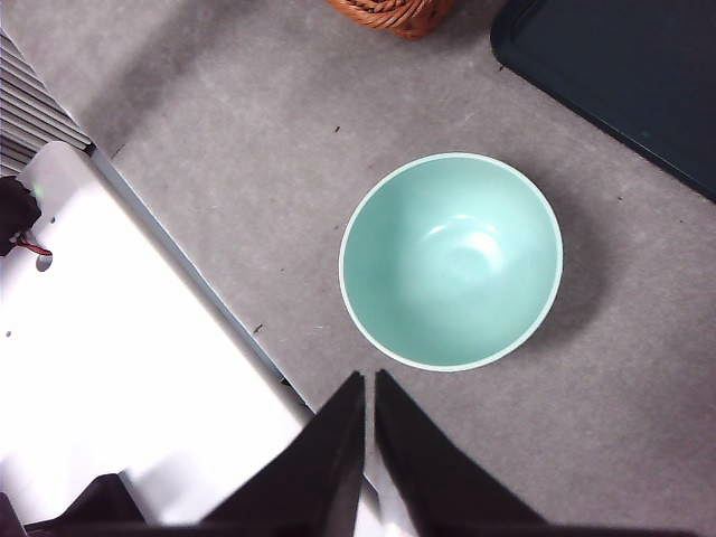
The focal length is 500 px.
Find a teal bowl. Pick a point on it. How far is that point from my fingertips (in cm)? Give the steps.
Where the fingertips would meet: pixel (371, 388), depth ≈ 12.3 cm
Teal bowl: pixel (450, 261), depth ≈ 32.1 cm
Forward = object depth - fingertip depth = 32.1 - 12.3 = 19.8 cm
Right of the fingertips ≈ 5.2 cm
Down from the fingertips ≈ -3.3 cm
Total distance = sqrt(forward^2 + right^2 + down^2) = sqrt(19.8^2 + 5.2^2 + (-3.3)^2) = 20.7 cm
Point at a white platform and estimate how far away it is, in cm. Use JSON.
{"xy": [113, 370], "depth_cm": 39.2}
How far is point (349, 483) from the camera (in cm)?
9.2
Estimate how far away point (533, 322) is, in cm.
24.0
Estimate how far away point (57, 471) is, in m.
0.387
